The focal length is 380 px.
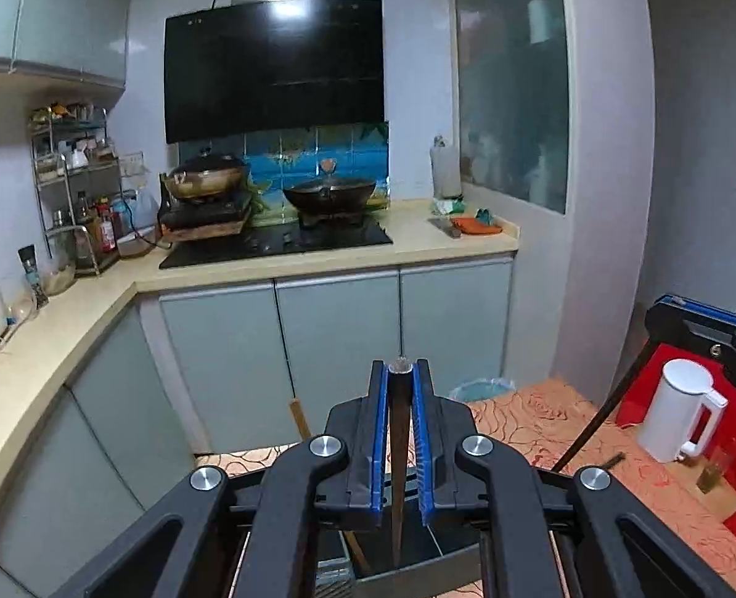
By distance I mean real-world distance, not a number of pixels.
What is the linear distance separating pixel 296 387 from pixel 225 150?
94.9 centimetres

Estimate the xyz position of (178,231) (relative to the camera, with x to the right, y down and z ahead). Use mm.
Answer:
(-591, -201, 1064)

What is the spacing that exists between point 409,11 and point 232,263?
4.041 feet

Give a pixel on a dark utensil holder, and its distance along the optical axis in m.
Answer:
(396, 587), 0.276 m

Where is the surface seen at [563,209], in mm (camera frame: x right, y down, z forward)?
(504, -228, 871)

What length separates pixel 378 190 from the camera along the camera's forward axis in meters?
1.534

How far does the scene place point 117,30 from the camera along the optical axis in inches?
38.18

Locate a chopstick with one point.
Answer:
[399,488]

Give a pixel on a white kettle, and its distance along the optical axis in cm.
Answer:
[676, 408], 59.5 cm

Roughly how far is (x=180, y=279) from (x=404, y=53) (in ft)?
3.962

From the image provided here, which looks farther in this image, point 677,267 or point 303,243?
point 677,267

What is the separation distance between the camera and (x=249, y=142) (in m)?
1.371

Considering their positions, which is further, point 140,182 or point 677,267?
point 677,267

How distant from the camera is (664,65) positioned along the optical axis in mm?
1369

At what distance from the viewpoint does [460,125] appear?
1.445m

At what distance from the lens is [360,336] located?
1.169 meters

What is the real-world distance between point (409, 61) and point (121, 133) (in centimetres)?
124.8

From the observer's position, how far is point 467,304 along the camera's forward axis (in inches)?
46.85

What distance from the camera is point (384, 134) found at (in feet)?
4.760

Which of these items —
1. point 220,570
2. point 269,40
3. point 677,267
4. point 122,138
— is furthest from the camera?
point 677,267
